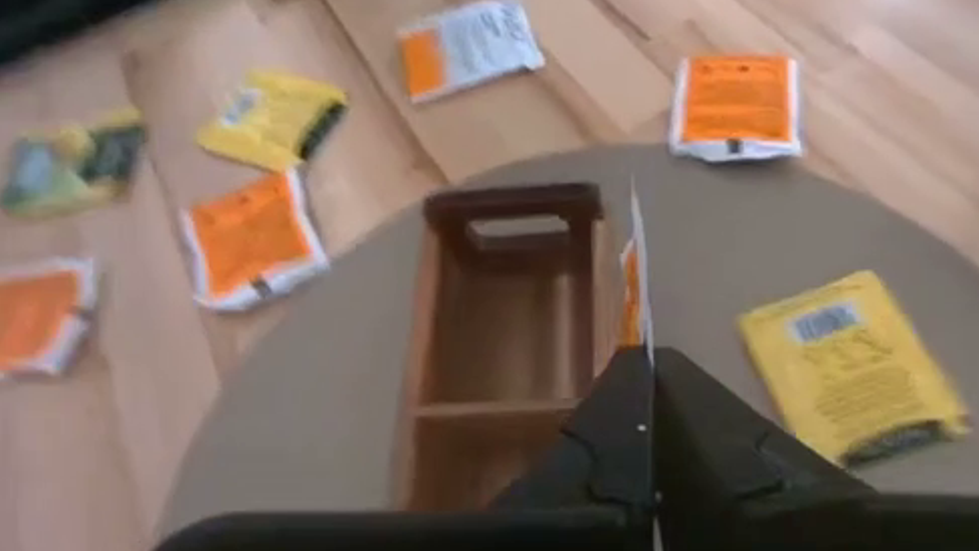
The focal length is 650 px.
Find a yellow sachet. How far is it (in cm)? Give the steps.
Pixel: (861, 389)
Edge pixels: (812, 293), (895, 453)
Span in the image = √((895 − 812)² + (453 − 293)²) = 180 px
Real span ≈ 7.1 cm
Depth = focal length × real span / span in the image = 650 × 7.1 / 180 = 25.6 cm
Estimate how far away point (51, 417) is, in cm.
29.7
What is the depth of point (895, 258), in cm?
29.1
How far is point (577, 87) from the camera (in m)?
0.37
